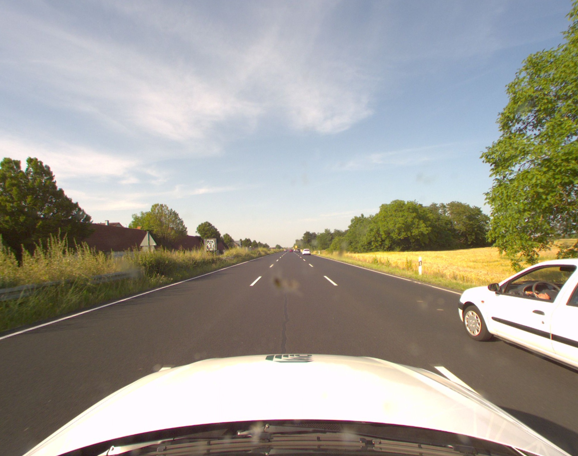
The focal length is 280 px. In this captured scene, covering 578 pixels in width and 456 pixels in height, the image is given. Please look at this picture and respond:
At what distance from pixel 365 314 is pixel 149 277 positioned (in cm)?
1044

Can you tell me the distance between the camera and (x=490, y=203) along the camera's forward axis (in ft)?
28.2

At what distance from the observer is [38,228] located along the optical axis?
2624 cm

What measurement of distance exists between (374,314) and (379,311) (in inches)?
16.1

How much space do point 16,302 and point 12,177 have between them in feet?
93.4

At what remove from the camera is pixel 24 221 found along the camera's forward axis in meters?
25.3

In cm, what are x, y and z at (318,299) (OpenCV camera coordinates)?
(86, 209, 829)

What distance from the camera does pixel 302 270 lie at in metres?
18.9

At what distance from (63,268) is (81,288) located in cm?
79

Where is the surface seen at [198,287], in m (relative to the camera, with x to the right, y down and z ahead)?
(-3.67, 2.38, 11.26)

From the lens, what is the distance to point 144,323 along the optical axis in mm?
5698

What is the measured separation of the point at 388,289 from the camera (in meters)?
10.1

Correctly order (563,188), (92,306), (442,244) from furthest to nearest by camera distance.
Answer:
1. (442,244)
2. (563,188)
3. (92,306)

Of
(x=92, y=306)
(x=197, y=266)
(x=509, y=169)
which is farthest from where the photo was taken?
(x=197, y=266)

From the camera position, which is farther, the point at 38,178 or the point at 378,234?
the point at 378,234

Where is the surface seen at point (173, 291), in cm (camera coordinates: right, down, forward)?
(-427, 235, 1033)

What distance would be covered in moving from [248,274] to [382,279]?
296 inches

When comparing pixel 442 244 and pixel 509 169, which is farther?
pixel 442 244

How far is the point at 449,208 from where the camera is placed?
71.5 meters

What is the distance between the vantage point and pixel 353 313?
21.0 ft

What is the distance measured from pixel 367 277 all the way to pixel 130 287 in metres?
10.7

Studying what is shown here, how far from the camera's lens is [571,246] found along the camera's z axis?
945cm
